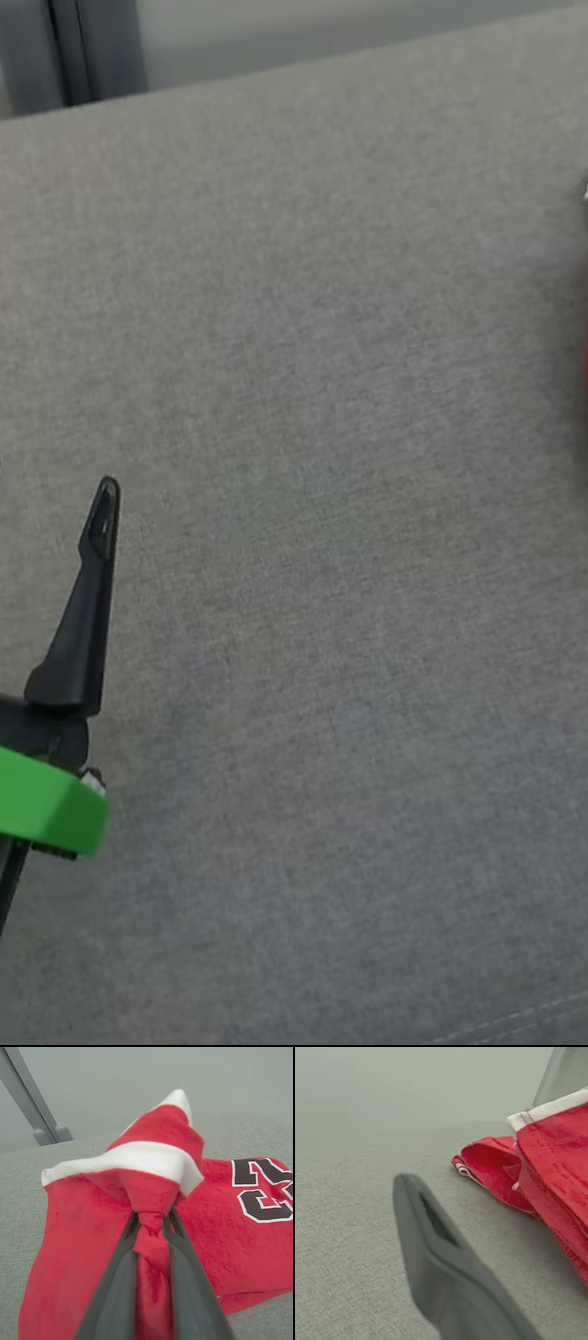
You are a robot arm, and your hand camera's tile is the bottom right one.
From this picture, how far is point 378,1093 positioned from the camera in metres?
0.854

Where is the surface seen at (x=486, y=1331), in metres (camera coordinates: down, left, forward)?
(0.021, -0.006, 0.076)

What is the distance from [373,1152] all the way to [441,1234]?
1.290 ft

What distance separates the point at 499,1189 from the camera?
0.434 m

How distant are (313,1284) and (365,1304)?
1.32 inches

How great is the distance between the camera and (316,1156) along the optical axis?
0.447 meters

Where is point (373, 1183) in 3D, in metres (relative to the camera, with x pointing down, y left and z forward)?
(-0.008, 0.060, 0.405)

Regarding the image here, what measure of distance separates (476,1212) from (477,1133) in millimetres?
221

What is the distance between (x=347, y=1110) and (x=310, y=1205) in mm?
510

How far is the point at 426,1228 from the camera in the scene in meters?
0.094

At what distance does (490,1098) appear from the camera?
3.688 ft

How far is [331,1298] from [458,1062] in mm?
796

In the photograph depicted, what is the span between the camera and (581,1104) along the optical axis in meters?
0.374

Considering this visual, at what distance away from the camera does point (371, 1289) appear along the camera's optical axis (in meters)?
0.281

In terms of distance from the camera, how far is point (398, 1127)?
3.083ft

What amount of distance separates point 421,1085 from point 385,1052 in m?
0.135

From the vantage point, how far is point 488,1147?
0.437 meters

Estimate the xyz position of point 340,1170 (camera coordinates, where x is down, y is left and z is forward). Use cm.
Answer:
(-2.2, 9.3, 41.8)

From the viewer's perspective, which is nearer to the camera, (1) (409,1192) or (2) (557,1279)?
(1) (409,1192)
